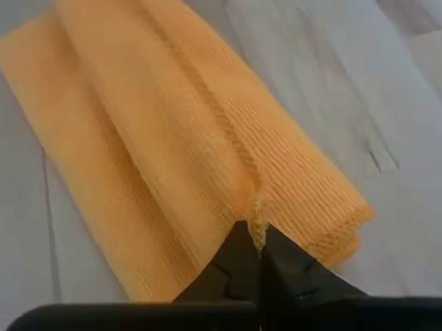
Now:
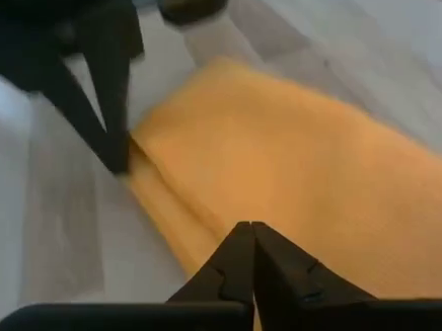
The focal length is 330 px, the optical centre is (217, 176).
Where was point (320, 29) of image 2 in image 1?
out of view
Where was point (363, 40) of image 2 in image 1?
out of view
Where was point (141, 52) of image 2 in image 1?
out of view
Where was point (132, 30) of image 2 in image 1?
moved
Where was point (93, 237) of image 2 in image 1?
out of view
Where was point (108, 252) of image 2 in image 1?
out of view
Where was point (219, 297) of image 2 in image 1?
on the gripper
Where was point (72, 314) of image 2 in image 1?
on the gripper
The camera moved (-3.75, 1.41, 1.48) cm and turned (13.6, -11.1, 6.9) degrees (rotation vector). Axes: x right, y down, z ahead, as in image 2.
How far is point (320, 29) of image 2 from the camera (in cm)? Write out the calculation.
In image 1: out of view, so can't triangulate
Estimated depth ≈ 23.0 cm
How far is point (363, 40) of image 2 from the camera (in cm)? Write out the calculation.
In image 1: out of view, so can't triangulate
Estimated depth ≈ 21.4 cm
